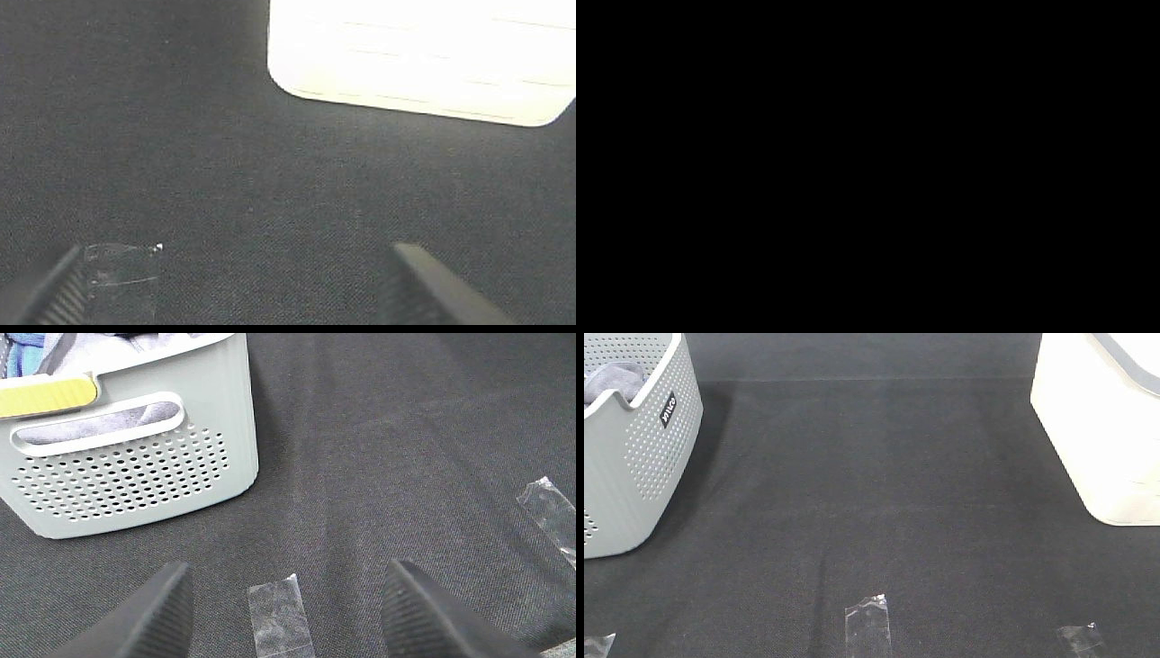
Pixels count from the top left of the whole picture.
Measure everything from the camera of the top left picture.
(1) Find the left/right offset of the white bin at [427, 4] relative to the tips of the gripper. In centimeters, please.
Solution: right by 12.0 centimeters
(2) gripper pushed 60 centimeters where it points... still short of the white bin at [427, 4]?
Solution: nope
